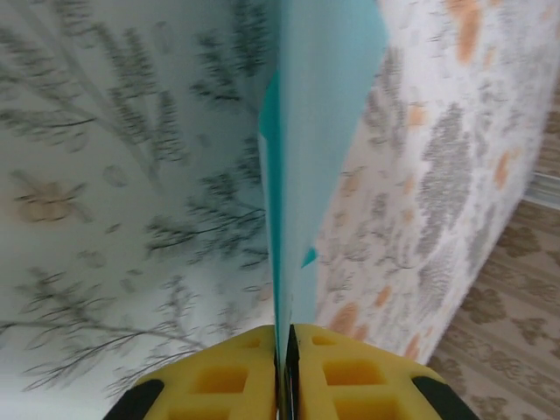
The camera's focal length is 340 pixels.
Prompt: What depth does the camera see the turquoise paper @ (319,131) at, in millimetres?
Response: 141 mm.

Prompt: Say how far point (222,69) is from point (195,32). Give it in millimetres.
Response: 12 mm.

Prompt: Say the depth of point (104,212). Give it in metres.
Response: 0.089 m.

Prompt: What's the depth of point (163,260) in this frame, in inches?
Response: 4.2 in.

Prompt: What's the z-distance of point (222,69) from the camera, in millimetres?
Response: 99 mm.

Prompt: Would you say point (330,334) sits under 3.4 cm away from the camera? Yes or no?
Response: No.

